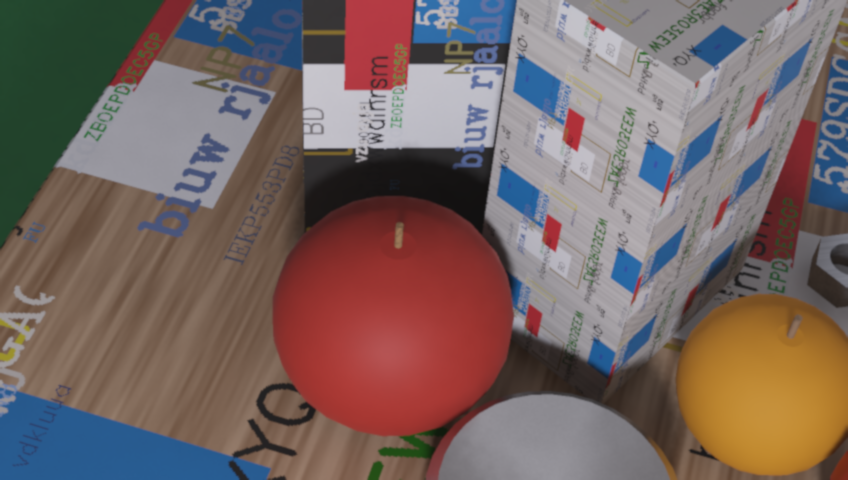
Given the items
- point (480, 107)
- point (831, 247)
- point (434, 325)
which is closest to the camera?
point (434, 325)

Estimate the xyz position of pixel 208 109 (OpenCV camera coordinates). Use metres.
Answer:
(-0.093, -0.056, 0.588)

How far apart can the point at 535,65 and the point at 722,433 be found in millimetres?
142

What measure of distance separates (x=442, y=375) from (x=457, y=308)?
0.022 m

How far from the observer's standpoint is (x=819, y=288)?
541 mm

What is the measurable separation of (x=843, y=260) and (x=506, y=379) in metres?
0.152

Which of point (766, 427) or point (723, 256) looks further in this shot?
point (723, 256)

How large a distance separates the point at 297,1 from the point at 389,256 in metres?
0.230

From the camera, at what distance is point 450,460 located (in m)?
0.445

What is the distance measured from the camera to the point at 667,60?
1.253 ft

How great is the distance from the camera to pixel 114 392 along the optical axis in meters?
0.494

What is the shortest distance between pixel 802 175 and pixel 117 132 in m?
0.292

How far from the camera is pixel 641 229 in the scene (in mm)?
427

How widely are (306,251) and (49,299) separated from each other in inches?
4.79

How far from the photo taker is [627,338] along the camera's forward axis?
47.6cm

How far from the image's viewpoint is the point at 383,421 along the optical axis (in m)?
0.451

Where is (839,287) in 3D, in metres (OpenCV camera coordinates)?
(0.162, 0.019, 0.532)

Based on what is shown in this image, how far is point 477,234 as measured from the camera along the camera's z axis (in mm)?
468

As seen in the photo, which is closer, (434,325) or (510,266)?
(434,325)

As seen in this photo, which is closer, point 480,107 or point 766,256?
point 480,107

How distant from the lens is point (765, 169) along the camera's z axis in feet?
1.591

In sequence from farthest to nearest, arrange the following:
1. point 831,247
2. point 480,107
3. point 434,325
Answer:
point 831,247
point 480,107
point 434,325

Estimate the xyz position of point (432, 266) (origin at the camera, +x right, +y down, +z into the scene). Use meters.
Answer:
(0.003, 0.009, 0.444)
